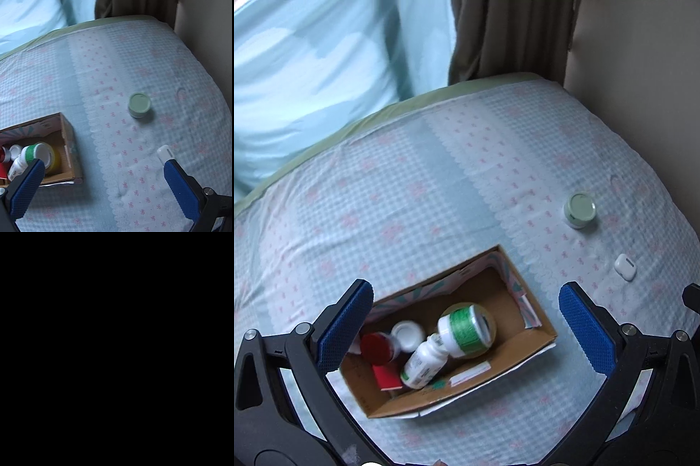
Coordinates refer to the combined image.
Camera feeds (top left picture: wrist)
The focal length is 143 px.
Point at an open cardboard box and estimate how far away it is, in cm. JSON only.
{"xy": [71, 145], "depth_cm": 34.9}
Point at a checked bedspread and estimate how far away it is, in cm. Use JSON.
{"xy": [103, 73], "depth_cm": 49.0}
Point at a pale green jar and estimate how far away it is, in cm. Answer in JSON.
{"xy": [139, 105], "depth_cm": 39.9}
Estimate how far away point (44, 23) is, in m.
0.76
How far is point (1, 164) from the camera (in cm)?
36.4
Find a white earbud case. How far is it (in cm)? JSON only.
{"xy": [164, 152], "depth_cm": 36.6}
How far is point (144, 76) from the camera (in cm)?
47.1
